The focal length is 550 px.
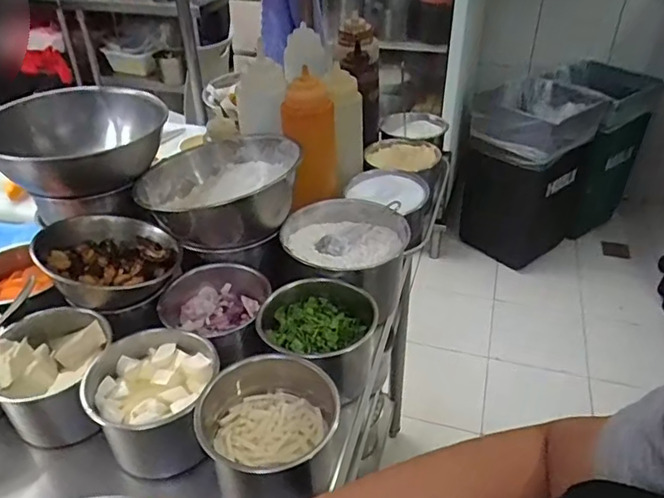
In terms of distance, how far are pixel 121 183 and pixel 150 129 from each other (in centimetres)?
8.2

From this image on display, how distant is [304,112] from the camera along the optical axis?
2.275ft

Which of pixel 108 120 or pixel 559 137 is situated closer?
pixel 108 120

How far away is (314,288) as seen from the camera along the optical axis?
63.1cm

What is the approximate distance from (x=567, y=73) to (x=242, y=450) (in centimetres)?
171.9

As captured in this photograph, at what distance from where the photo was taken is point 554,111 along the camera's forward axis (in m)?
1.730

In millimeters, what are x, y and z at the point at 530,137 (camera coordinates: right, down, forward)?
(633, -357, 1751)

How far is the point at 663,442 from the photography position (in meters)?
0.241

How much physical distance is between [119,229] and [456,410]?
121.4 cm

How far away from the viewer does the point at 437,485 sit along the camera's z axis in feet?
1.093

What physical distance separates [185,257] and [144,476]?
0.820ft

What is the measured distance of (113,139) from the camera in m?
0.705

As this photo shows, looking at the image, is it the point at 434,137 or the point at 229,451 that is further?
the point at 434,137

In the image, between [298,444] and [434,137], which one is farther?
[434,137]

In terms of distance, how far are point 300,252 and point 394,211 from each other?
0.137m

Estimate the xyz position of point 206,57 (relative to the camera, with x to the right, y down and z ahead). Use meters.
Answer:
(-0.378, -0.579, 1.646)

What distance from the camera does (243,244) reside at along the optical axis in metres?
0.658

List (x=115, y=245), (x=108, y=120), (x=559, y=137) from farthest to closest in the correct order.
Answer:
(x=559, y=137) > (x=108, y=120) > (x=115, y=245)

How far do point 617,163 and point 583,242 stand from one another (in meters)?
0.355

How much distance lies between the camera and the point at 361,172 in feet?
2.627

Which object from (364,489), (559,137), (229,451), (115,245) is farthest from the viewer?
(559,137)

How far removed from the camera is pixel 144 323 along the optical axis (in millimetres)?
614

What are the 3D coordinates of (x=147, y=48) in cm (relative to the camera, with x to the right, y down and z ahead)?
(-73.6, -80.1, 217.6)
